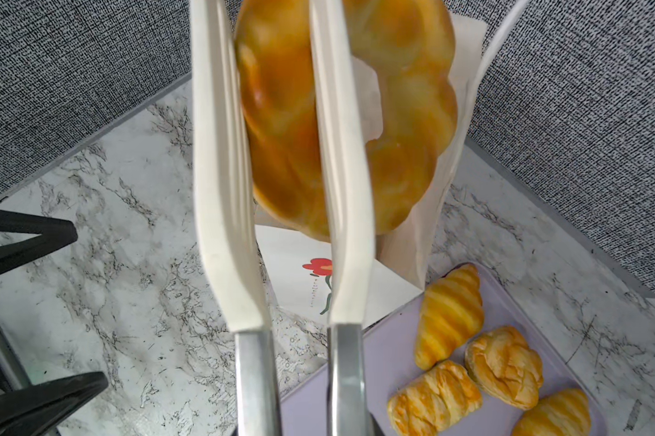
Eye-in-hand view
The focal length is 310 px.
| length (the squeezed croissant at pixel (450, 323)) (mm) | 115 |
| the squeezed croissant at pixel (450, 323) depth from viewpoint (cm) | 39.0 |
